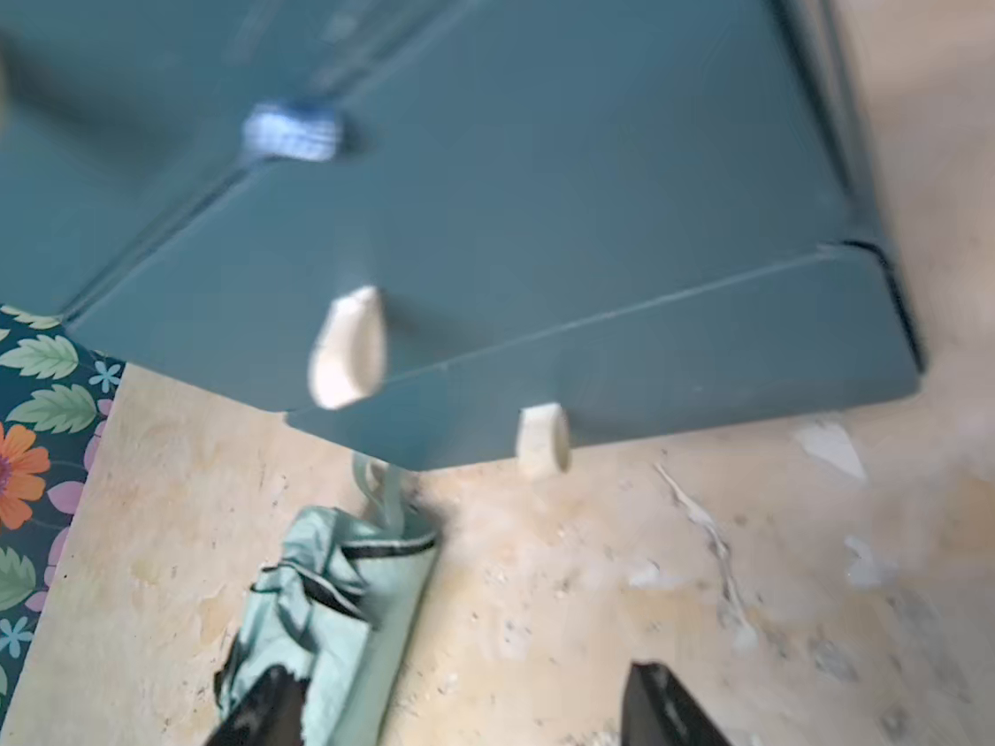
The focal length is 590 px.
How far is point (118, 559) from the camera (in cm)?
47.6
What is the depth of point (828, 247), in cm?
10.0
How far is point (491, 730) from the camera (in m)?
0.197
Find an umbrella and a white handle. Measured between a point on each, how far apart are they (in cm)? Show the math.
Umbrella: pixel (351, 604), depth ~ 21.2 cm
White handle: pixel (349, 346), depth ~ 12.0 cm
Difference in the image plane ~ 8.5 cm
Depth difference = 21.2 - 12.0 = 9.2 cm
Straight-line distance = sqrt(difference in the image plane**2 + depth difference**2) = sqrt(8.5**2 + 9.2**2) = 12.5 cm
